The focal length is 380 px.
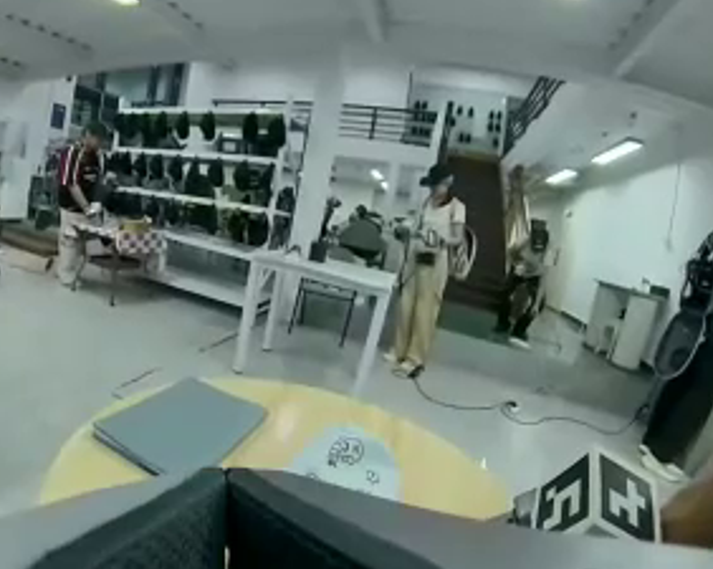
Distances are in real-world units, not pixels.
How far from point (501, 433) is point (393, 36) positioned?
3377 mm

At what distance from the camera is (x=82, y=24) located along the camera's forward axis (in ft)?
10.077

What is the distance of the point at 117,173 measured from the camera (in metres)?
3.409

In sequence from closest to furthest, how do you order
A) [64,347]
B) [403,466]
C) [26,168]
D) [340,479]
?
[340,479] < [403,466] < [64,347] < [26,168]

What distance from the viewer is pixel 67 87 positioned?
4.072 meters

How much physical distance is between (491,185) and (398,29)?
239.5cm

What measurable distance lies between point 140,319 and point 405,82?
429.9cm

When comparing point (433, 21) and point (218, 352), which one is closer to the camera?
point (218, 352)

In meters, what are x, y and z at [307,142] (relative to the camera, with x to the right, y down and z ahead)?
(-0.432, -1.394, 3.641)

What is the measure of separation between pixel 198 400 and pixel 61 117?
5.939 metres

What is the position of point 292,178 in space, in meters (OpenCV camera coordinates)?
(-0.591, -1.040, 3.632)

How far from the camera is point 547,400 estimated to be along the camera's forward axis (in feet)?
10.655

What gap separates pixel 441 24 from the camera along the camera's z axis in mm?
3185

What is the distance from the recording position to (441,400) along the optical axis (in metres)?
2.766

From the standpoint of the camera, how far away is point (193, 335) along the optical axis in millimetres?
2702

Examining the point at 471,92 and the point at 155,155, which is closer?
the point at 155,155

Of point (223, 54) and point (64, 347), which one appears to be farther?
point (223, 54)

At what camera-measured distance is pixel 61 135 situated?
13.804 feet

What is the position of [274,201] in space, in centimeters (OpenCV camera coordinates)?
(-68.3, -72.9, 321.9)

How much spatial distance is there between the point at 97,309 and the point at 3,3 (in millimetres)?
3557

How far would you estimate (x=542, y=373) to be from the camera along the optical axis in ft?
12.930

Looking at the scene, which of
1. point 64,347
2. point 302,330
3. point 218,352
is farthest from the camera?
point 302,330

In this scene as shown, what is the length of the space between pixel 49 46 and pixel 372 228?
4875 mm
